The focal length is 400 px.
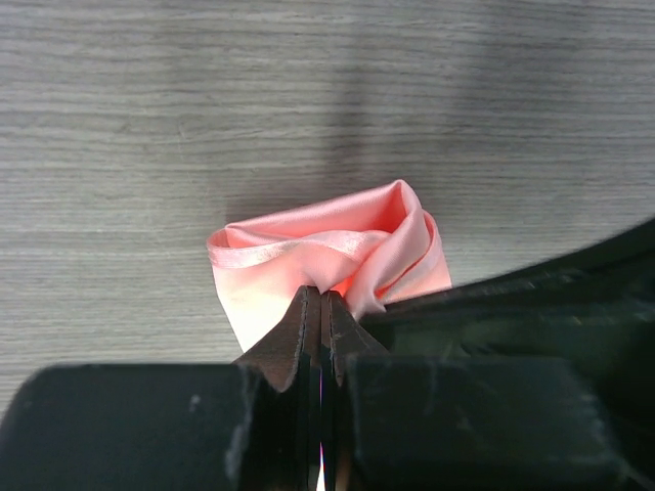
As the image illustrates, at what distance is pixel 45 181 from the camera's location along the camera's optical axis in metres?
0.149

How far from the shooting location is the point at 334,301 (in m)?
0.126

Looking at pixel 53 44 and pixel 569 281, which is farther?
pixel 53 44

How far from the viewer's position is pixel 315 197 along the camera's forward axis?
0.164m

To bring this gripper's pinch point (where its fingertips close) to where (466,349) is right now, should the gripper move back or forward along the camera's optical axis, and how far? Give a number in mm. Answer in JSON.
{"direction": "back", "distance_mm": 40}

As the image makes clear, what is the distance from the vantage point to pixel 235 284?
0.157 m

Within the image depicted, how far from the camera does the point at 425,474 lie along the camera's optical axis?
2.9 cm

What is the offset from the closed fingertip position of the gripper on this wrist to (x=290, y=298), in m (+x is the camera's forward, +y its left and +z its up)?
(0.005, 0.011, -0.001)

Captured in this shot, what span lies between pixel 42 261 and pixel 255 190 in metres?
0.092

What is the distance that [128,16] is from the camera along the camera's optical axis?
12.9 cm

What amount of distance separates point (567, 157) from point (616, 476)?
0.169m

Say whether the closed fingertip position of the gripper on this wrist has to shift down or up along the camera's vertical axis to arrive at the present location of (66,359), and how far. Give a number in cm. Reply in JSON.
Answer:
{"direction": "down", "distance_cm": 3.4}

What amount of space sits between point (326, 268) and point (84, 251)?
0.100 m

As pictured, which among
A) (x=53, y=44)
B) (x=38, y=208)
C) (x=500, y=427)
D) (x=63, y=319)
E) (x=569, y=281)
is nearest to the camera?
(x=500, y=427)

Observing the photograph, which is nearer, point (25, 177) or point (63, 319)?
point (25, 177)

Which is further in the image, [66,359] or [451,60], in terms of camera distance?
[66,359]

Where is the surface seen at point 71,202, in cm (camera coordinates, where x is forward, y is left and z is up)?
(15.3, 9.9, 1.8)

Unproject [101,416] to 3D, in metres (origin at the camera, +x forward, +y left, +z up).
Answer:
(0.031, 0.018, -0.013)

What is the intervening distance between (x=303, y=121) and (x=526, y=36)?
8.7 centimetres

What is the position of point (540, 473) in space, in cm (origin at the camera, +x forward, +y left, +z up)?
(2.9, -1.5, -1.6)

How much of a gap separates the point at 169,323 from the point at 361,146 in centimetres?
11.6

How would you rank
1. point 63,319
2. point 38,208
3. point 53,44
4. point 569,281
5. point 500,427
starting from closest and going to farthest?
point 500,427 < point 569,281 < point 53,44 < point 38,208 < point 63,319

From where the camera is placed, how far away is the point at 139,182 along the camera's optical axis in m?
0.153

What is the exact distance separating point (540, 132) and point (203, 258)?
0.488 feet

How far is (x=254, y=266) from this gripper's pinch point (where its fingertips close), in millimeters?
27

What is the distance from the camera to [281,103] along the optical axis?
0.481 ft

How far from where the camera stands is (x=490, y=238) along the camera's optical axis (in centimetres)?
18.1
